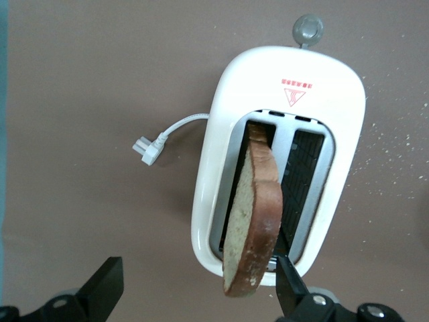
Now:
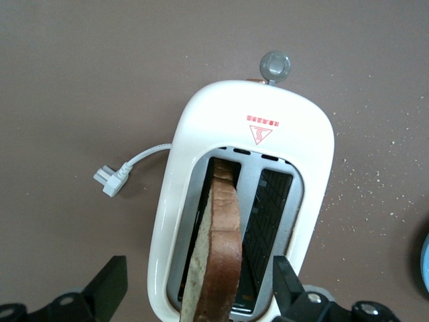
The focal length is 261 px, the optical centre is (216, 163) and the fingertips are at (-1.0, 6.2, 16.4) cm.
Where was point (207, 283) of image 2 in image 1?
[253, 223]
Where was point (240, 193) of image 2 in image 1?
[275, 153]
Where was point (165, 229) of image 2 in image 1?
[207, 187]
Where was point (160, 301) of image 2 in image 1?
[204, 252]
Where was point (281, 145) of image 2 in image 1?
[314, 106]
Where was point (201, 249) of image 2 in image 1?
[243, 201]
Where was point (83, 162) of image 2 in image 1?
[121, 134]
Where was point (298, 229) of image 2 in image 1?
[329, 186]
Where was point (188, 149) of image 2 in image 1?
[226, 113]
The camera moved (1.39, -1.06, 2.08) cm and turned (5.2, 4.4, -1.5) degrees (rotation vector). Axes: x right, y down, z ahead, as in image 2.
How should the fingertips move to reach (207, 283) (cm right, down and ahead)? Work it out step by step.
In image 1: (253, 223)
Lens distortion: small
Without the rotation = (253, 223) rotated by (-5.2, -4.4, 1.5) degrees = (231, 249)
Disparity in y = 249 - 283 = -34 px
Pixels from centre = 249 - 163 = 86 px
Depth = (focal length * move down - pixels from centre * move ahead) / disparity = (261 * (-1.06) - 86 * 2.08) / (-34) = (-276.66 - 178.88) / (-34) = -455.54 / (-34) = 13.4 cm
Right of the camera = (x - centre x) * depth / focal length = (207 - 216) * 13.4 / 261 = -0.5 cm
Down from the camera = (y - centre y) * depth / focal length = (283 - 163) * 13.4 / 261 = 6.2 cm
From the fingertips = (right, down, depth) - fingertips = (-0.5, 6.2, 13.4) - (-1.0, 6.2, 16.4) = (0.5, 0.0, -3.0) cm
Would the fingertips close on that exact spot? maybe
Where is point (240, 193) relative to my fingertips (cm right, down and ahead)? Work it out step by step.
In image 1: (275, 153)
Lens distortion: small
Without the rotation = (275, 153) rotated by (-5.2, -4.4, 1.5) degrees = (254, 178)
Disparity in y = 178 - 193 = -15 px
Pixels from centre = 178 - 163 = 15 px
Depth = (focal length * move down - pixels from centre * move ahead) / disparity = (261 * (-1.06) - 15 * 2.08) / (-15) = (-276.66 - 31.2) / (-15) = -307.86 / (-15) = 20.5 cm
Right of the camera = (x - centre x) * depth / focal length = (240 - 216) * 20.5 / 261 = 1.9 cm
Down from the camera = (y - centre y) * depth / focal length = (193 - 163) * 20.5 / 261 = 2.4 cm
From the fingertips = (right, down, depth) - fingertips = (1.9, 2.4, 20.5) - (-1.0, 6.2, 16.4) = (2.9, -3.8, 4.1) cm
Would the fingertips close on that exact spot? no
